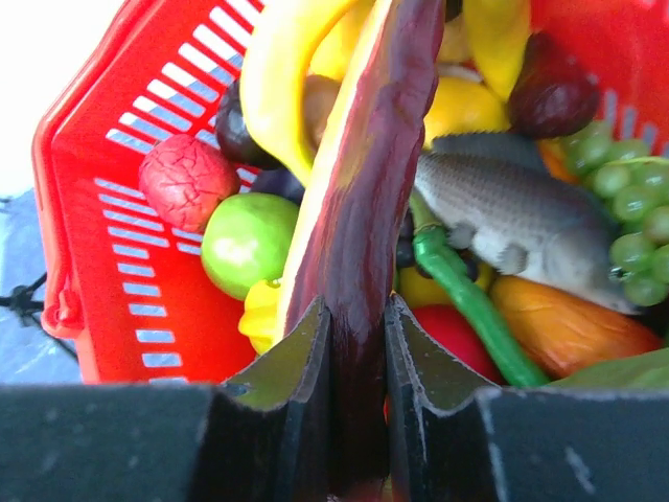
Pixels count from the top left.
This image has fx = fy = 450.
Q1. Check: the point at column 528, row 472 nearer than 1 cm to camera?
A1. no

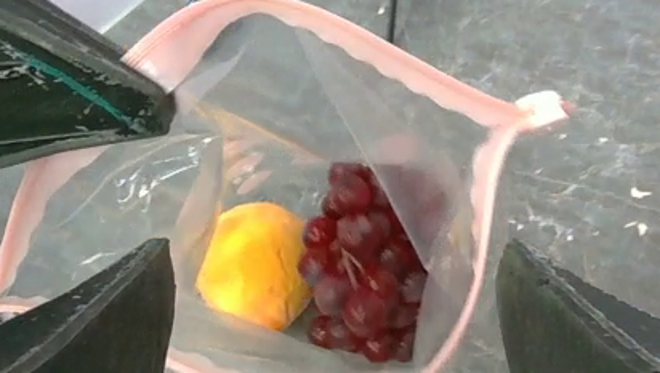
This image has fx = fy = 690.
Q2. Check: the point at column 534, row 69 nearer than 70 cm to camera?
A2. yes

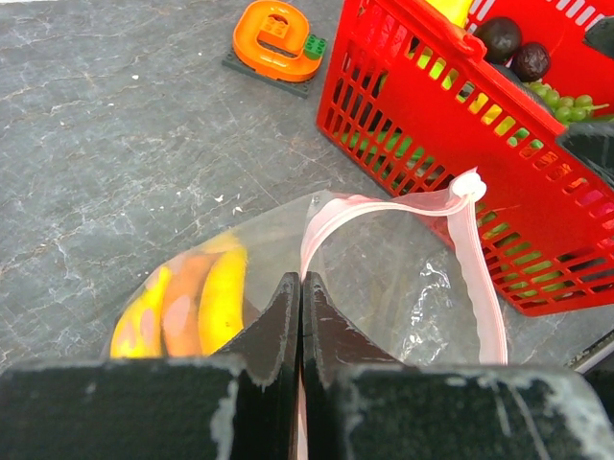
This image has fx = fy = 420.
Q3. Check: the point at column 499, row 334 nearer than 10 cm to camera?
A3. no

